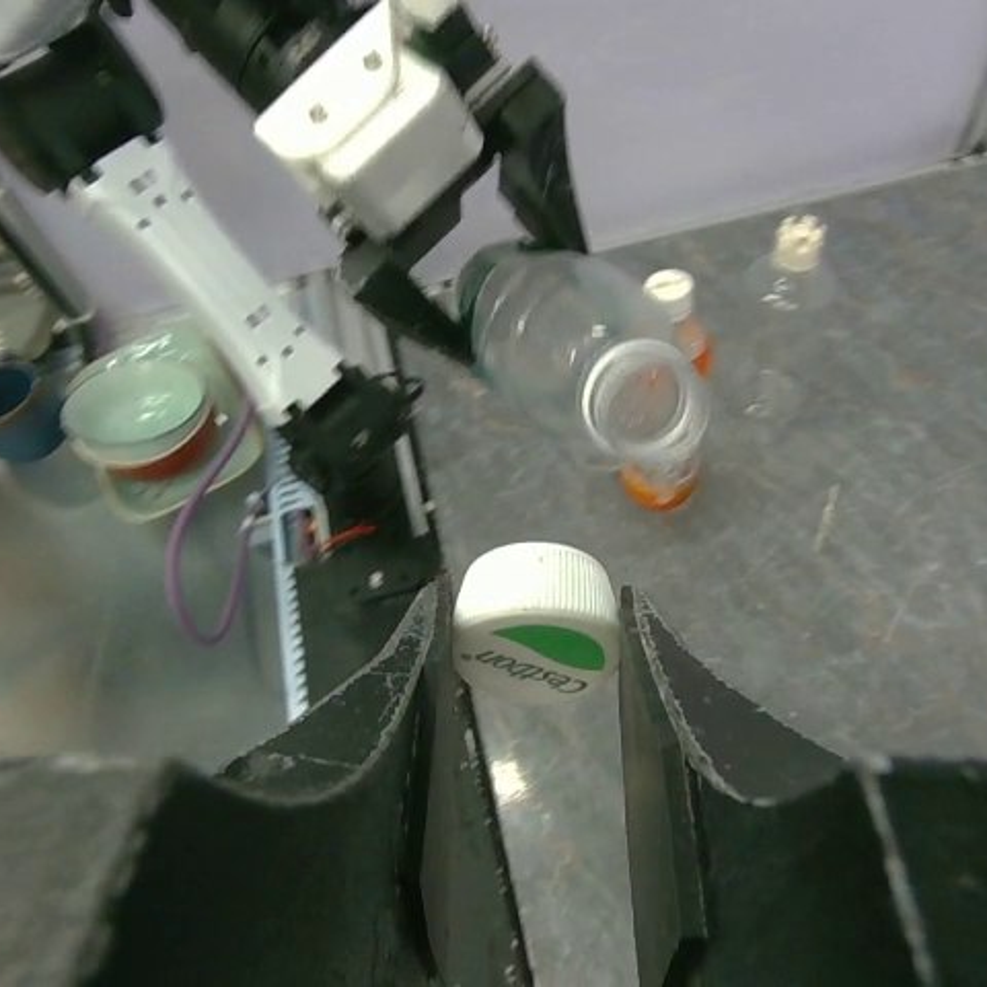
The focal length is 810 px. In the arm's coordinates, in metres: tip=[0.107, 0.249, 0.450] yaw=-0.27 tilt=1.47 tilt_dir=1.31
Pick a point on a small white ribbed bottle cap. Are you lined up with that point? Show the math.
Small white ribbed bottle cap: pixel (539, 638)
Spot straight below the gripper: (545, 607)
Error right in the picture ≈ 0.000 m
Error up in the picture ≈ -0.012 m
Picture right, in the arm's axes = (cos(yaw), sin(yaw)) = (cos(-0.27), sin(-0.27)) = (0.964, -0.267)
Picture up, in the arm's axes = (-sin(yaw), cos(yaw)) = (0.267, 0.964)
Move = error right · picture right + error up · picture up = 0.000 · (0.964, -0.267) + (-0.012) · (0.267, 0.964) = (-0.003, -0.012) m
Goal = tip + move = (0.107, 0.249) + (-0.003, -0.012) = (0.104, 0.237) m
Distance to move = √((-0.003)² + (-0.012)²) = 0.012 m
Lined up (within 0.02 m)? 0.012 < 0.02, so yes
